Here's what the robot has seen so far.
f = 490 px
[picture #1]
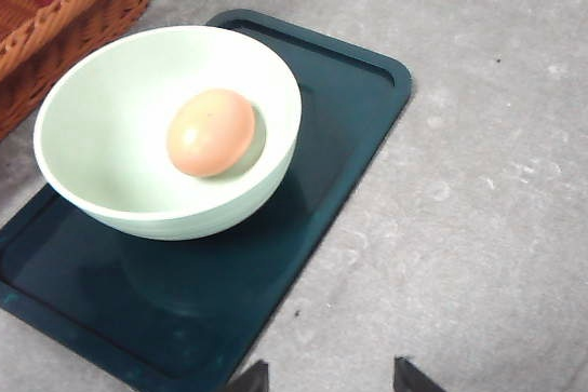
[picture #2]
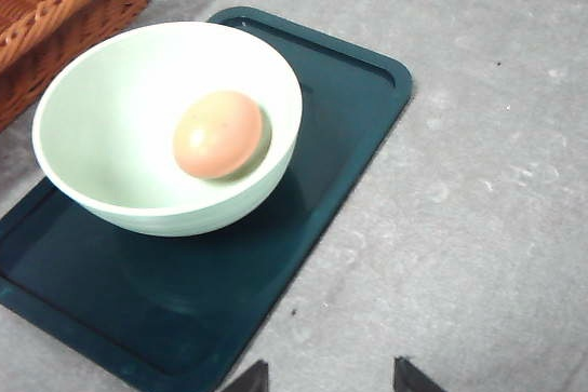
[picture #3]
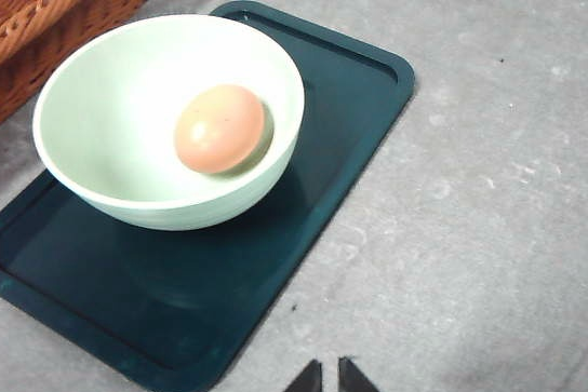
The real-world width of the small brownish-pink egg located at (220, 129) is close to 4.7 cm.
